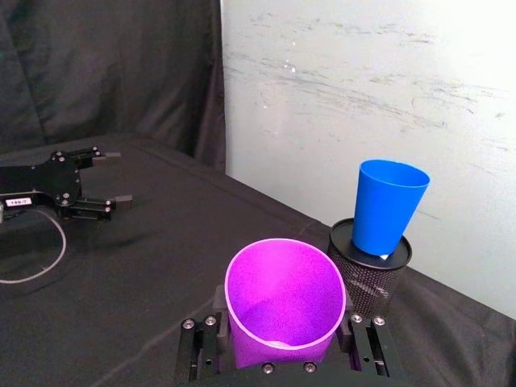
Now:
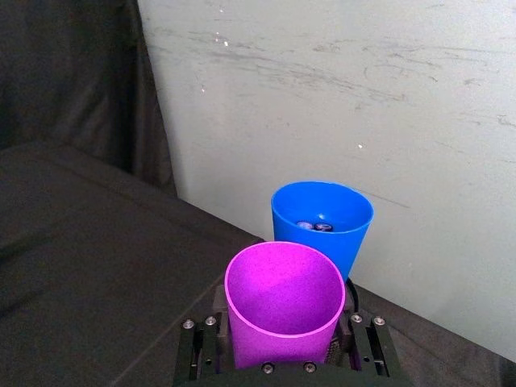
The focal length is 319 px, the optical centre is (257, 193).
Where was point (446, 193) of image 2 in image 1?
[474, 208]
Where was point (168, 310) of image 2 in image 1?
hidden
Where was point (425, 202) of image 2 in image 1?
[454, 215]
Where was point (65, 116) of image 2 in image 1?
[151, 115]
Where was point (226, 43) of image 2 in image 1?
[293, 70]
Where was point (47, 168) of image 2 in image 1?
[138, 152]
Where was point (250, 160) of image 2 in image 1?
[298, 170]
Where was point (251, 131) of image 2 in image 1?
[304, 144]
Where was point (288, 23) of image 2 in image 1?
[351, 58]
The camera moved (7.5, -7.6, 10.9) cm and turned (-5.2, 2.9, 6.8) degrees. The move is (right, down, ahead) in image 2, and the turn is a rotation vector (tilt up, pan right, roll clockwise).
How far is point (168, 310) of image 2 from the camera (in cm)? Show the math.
Same point in image 1: hidden, so can't triangulate
Depth by eye ≈ 34.2 cm
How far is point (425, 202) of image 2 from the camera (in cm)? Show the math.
Same point in image 1: (454, 215)
Lens distortion: small
Without the rotation = (454, 215) rotated by (5.2, -2.9, -6.8) degrees = (432, 164)
Shift in y = 164 − 202 = -38 px
Pixels from centre = 164 − 193 = -29 px
Depth = (focal length × move down − pixels from centre × move ahead) / shift = (319 × (-7.6) − (-29) × 10.9) / (-38) = (-2424.4 − (-316.1)) / (-38) = -2108.3 / (-38) = 55.5 cm
